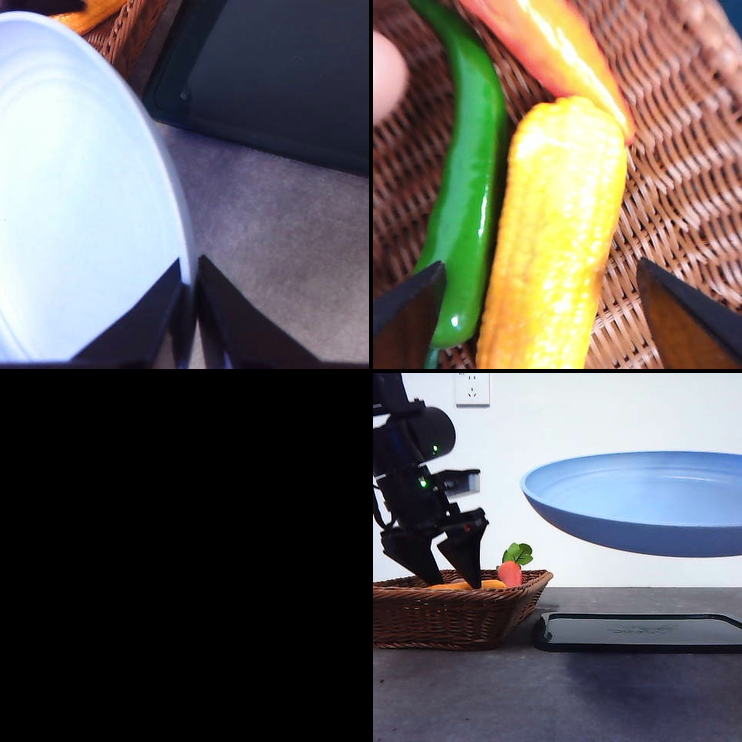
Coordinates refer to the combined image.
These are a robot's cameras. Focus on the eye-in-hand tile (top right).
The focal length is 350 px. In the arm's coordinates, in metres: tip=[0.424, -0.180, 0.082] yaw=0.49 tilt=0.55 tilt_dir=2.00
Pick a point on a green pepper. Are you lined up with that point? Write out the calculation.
Green pepper: at (471, 192)
Where the gripper would land: (545, 268)
Error right in the picture ≈ -0.029 m
Error up in the picture ≈ 0.029 m
Picture right, in the arm's axes = (cos(yaw), sin(yaw)) = (cos(0.49), sin(0.49)) = (0.882, 0.471)
Picture up, in the arm's axes = (-sin(yaw), cos(yaw)) = (-0.471, 0.882)
Move = error right × picture right + error up × picture up = -0.029 × (0.882, 0.471) + 0.029 × (-0.471, 0.882) = (-0.039, 0.012) m
Goal = tip + move = (0.424, -0.180) + (-0.039, 0.012) = (0.385, -0.168) m
Distance to move = √((-0.039)² + 0.012²) = 0.041 m
Lined up (within 0.02 m)? 0.041 ≥ 0.02, so no
